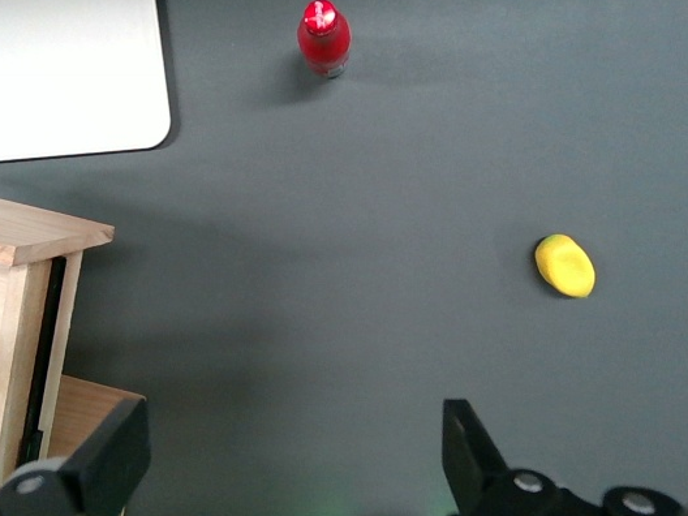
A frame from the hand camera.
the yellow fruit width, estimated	6 cm
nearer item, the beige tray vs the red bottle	The red bottle
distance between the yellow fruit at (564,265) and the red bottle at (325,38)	39 cm
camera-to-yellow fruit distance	59 cm
